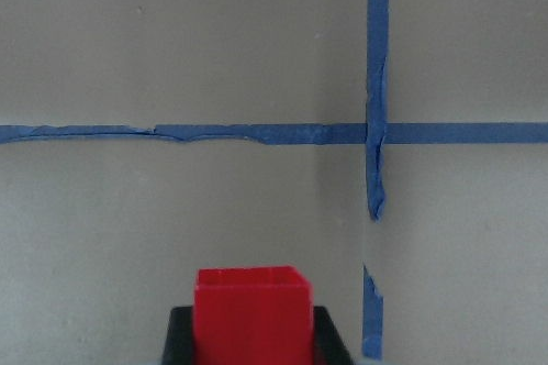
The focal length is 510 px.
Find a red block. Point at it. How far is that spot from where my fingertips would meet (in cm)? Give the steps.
Where the fingertips would meet: pixel (248, 338), depth ≈ 16.0 cm
Red block: pixel (254, 313), depth ≈ 13.8 cm
Forward = object depth - fingertip depth = 13.8 - 16.0 = -2.2 cm
Right of the fingertips ≈ 0.0 cm
Down from the fingertips ≈ -1.4 cm
Distance = sqrt(forward^2 + right^2 + down^2) = sqrt((-2.2)^2 + 0.0^2 + (-1.4)^2) = 2.6 cm
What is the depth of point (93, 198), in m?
0.25
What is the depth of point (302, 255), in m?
0.25
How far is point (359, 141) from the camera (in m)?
0.24
